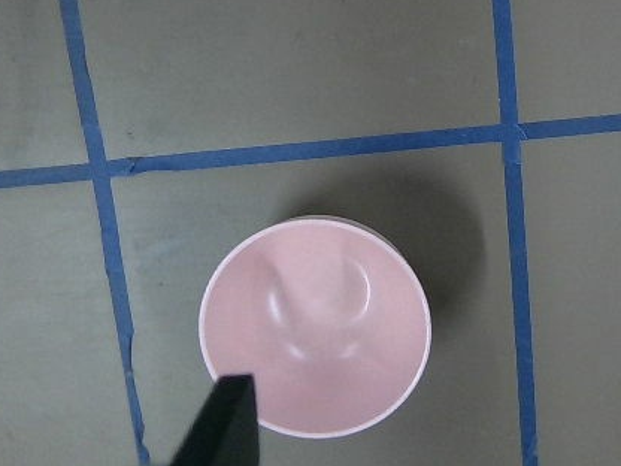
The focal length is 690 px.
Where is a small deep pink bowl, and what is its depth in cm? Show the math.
Location: (314, 306)
Edge pixels: (237, 246), (397, 406)
Apparent size = √((397 − 237)² + (406 − 246)²) = 226 px
Real size ≈ 12.0 cm
Depth = focal length × real size / apparent size = 690 × 12.0 / 226 = 36.6 cm
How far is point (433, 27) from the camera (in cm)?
38.2
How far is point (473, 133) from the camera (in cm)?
39.3
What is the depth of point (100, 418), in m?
0.422
